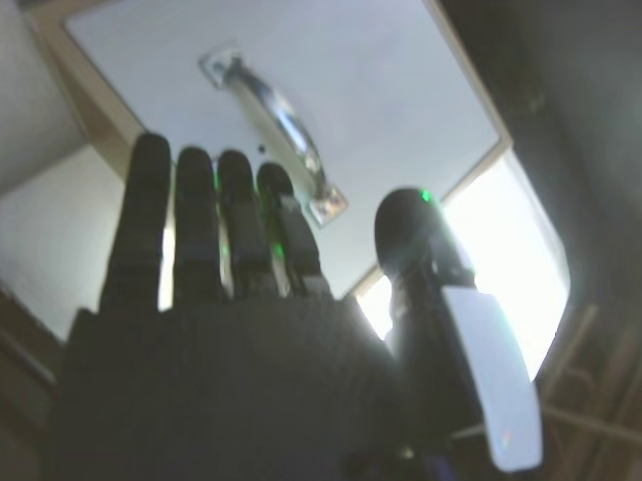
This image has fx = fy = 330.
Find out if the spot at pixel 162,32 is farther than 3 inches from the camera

Yes

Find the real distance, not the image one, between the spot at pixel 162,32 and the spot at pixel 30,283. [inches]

11.4 inches

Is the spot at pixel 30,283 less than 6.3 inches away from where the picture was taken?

No

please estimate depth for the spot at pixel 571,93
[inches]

25.5 inches

